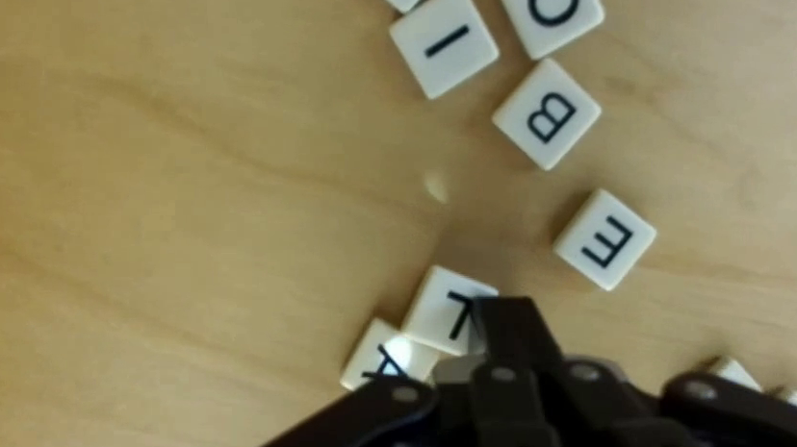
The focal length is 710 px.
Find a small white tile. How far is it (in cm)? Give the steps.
Pixel: (608, 235)
Edges: (580, 271), (629, 208)
Size in the image = √((629 − 580)² + (271 − 208)²) = 80 px
Physical size ≈ 1.9 cm
Distance from the camera = focal length × physical size ÷ size in the image = 710 × 1.9 ÷ 80 = 16.9 cm
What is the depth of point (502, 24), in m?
0.159
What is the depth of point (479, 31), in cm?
15.5
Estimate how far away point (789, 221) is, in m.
0.176
